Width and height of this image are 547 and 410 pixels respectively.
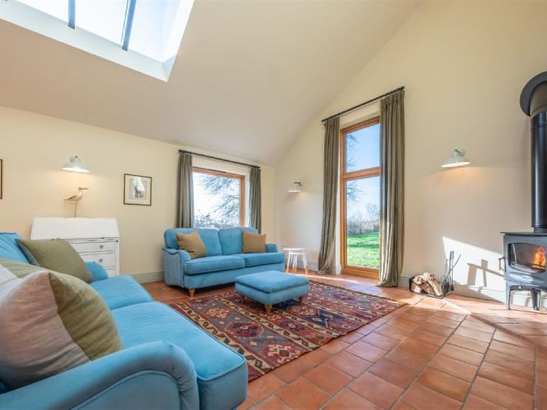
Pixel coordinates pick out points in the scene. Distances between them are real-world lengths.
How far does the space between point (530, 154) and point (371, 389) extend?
3.06 metres

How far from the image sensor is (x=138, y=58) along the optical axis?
337cm

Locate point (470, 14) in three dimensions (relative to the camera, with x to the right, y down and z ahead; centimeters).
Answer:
(260, -249, 310)

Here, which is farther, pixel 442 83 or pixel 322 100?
pixel 322 100

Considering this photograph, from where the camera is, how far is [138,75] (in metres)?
3.39

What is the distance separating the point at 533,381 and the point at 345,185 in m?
3.62

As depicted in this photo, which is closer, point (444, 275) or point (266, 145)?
point (444, 275)

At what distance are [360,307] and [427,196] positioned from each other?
194cm

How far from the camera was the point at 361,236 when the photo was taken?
14.6 feet

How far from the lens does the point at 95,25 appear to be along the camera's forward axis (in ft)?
9.99

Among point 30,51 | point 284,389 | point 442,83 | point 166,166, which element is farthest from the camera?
point 166,166

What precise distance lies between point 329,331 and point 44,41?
4.12 meters

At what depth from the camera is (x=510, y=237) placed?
2.45 meters

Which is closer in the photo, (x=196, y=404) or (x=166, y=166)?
(x=196, y=404)

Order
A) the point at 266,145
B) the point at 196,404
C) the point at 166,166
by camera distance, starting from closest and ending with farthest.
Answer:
1. the point at 196,404
2. the point at 166,166
3. the point at 266,145

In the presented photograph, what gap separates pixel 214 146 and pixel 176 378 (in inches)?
176

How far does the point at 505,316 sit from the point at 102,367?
3283 mm

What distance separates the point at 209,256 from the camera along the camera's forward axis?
4020mm

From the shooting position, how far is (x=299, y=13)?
3.24 m

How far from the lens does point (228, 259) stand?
3627 millimetres

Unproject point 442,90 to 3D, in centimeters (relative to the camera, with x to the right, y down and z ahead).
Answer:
(238, -161, 335)

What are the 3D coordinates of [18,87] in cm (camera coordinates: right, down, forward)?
(-296, -138, 310)

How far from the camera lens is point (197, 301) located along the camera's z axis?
304cm
